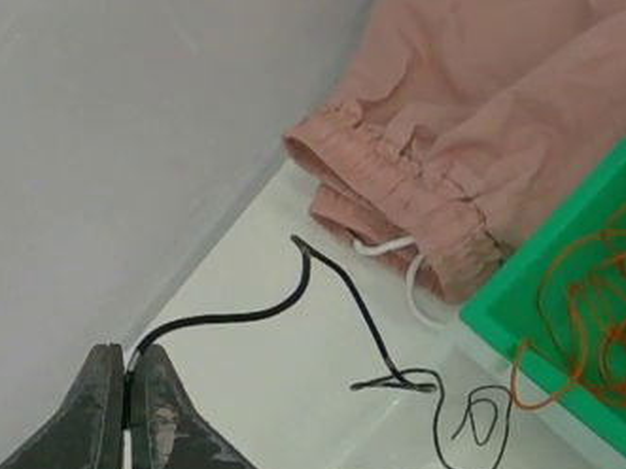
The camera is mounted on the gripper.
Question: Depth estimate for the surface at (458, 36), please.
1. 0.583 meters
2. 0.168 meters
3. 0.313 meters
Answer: 1.

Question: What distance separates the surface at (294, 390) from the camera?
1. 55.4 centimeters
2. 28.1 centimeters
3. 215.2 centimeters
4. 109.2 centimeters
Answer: 1.

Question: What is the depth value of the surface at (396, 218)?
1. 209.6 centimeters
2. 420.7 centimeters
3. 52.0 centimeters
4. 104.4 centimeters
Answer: 3.

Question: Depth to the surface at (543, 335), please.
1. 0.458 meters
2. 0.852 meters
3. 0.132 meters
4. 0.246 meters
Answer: 1.

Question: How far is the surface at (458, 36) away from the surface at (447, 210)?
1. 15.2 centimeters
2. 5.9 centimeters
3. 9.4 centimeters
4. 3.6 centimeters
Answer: 1.

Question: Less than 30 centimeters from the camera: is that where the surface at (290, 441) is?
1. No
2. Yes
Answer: 1.

